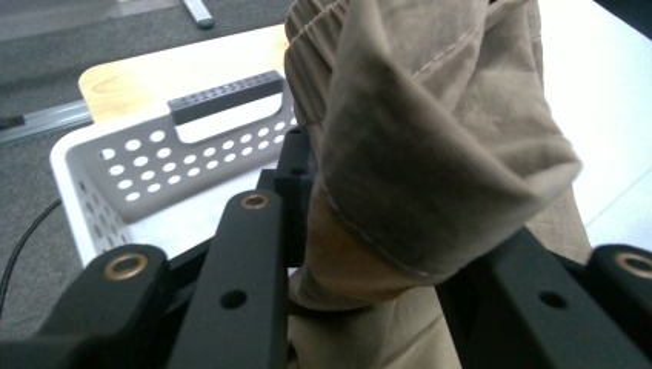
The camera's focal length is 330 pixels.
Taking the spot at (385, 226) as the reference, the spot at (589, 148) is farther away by 322 mm.
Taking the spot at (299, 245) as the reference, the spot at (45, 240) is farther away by 735 mm.
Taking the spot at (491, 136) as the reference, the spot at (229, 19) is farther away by 1268 mm.
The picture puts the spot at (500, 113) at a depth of 76 mm.
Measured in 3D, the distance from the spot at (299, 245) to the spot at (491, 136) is 54 mm.
